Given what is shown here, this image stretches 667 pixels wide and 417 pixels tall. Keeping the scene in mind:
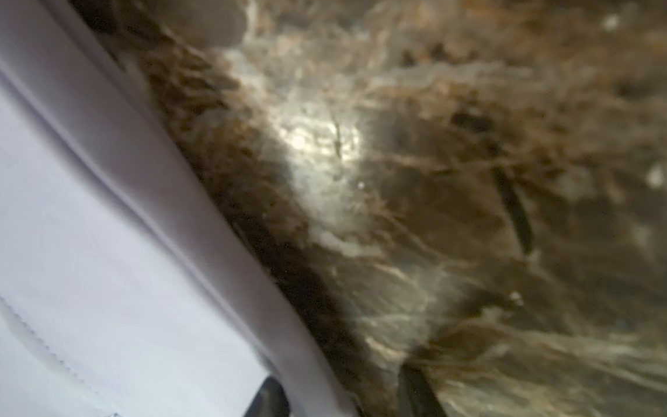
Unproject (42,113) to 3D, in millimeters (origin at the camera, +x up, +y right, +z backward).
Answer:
(16, -51, -70)

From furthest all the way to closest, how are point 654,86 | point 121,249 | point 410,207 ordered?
point 121,249 → point 410,207 → point 654,86

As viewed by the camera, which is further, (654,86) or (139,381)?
(139,381)

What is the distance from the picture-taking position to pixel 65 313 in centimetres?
12.2

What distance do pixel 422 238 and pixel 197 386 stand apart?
0.092m

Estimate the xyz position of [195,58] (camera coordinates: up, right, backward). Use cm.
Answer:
(2.3, -2.2, -6.3)

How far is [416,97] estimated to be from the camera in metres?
0.054

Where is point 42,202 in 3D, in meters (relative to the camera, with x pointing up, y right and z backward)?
(0.002, -0.063, -0.087)

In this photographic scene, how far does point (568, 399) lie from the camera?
0.273 feet

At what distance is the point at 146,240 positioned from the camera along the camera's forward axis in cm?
8.3

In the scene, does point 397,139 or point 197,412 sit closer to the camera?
point 397,139

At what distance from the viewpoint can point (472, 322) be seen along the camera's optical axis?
0.079 meters

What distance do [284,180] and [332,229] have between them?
0.013m

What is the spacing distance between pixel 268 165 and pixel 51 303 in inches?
3.61

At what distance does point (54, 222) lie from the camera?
9.0cm

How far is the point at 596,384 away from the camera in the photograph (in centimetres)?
7.8

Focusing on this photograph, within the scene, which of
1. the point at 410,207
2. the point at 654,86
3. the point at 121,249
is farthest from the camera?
the point at 121,249

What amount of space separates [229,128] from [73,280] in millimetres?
68

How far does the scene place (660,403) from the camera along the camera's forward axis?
7.5cm

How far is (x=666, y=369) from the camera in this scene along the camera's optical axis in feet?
0.227

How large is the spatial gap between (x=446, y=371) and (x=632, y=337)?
0.038 metres

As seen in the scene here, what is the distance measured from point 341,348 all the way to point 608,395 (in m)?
0.056

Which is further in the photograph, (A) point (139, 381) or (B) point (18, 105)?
(A) point (139, 381)
